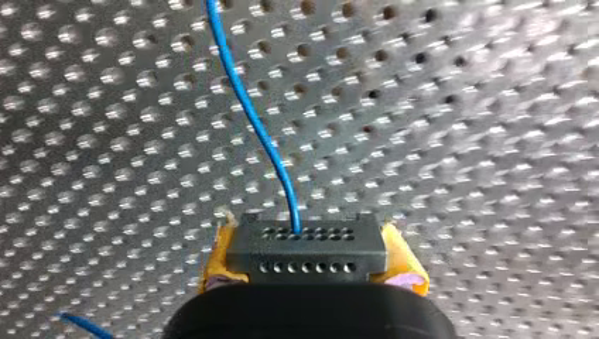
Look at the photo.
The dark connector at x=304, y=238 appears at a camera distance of 5 inches.
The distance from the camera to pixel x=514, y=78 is 8 inches.
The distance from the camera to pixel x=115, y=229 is 11 inches.
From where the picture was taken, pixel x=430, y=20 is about 8 inches away.
